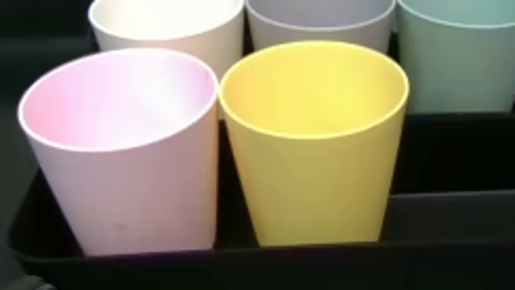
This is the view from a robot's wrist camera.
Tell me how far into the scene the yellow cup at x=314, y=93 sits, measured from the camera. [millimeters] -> Depth: 305 mm.
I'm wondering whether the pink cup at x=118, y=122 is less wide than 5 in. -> Yes
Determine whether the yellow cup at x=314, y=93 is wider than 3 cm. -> Yes
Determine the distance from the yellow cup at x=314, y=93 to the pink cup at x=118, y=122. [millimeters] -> Approximately 86 mm.
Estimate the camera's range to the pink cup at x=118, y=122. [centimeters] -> That's 29.7 cm.
